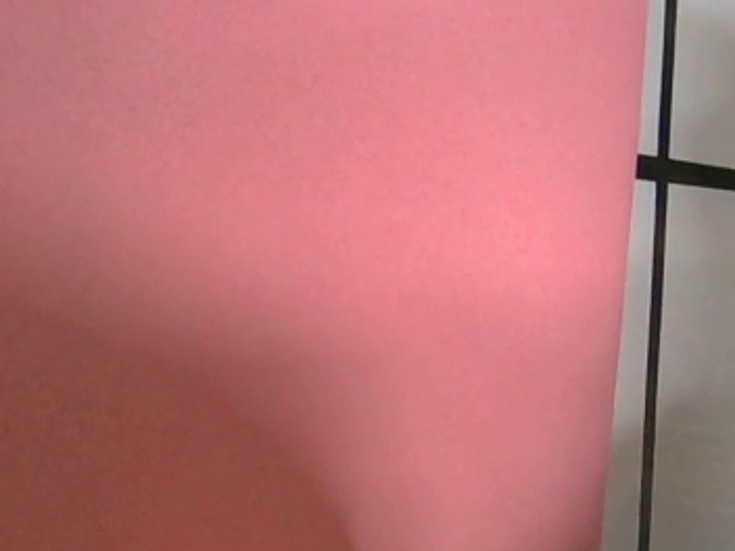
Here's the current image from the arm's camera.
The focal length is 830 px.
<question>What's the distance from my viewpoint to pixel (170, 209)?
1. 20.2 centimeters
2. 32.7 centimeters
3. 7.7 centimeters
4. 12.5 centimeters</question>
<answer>3</answer>
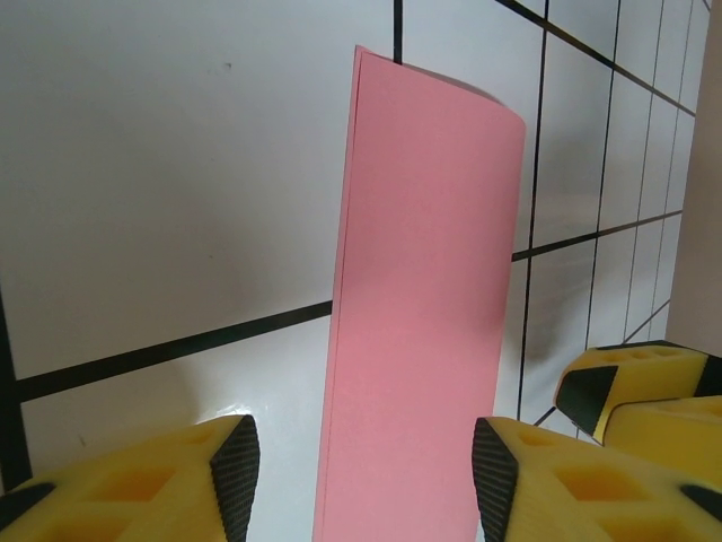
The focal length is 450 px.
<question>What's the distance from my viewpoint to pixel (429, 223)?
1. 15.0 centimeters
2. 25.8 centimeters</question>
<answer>1</answer>
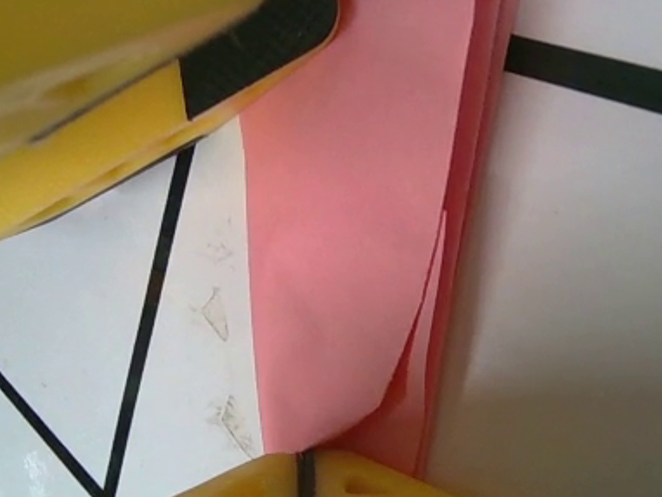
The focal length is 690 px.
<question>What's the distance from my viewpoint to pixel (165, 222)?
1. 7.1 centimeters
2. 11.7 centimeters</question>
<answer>2</answer>
